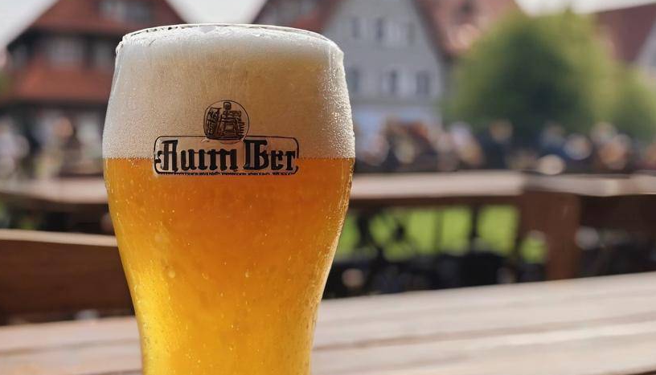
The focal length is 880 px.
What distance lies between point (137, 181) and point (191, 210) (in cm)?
5

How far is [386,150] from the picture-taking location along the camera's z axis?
15.6 m

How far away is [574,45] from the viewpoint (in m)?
28.7

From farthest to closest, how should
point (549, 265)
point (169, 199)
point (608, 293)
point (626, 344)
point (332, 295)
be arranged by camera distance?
1. point (332, 295)
2. point (549, 265)
3. point (608, 293)
4. point (626, 344)
5. point (169, 199)

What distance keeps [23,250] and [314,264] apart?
0.63 metres

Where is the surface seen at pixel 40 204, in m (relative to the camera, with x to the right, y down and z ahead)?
(-1.18, 0.07, 3.61)

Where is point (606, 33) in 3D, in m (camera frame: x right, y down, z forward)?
(13.44, -7.43, 43.15)

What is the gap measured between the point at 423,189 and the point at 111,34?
95.9 feet

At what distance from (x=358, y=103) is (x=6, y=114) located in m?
14.4

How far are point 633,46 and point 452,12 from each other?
11.0 meters

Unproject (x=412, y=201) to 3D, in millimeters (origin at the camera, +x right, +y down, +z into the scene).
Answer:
(383, 63, 4031)

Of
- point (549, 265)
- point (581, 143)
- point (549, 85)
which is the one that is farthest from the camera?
point (549, 85)

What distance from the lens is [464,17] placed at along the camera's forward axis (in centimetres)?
3781

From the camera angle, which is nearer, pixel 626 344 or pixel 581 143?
pixel 626 344

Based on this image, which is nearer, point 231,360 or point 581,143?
point 231,360

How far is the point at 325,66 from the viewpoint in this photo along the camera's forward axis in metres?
0.72

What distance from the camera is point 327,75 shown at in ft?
2.38

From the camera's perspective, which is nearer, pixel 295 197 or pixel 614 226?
pixel 295 197

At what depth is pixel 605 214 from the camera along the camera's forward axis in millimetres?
3459

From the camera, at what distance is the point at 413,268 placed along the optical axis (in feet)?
16.8

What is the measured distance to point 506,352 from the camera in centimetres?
107

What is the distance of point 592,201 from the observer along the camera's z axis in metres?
3.39

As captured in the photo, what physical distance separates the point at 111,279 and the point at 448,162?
36.5ft
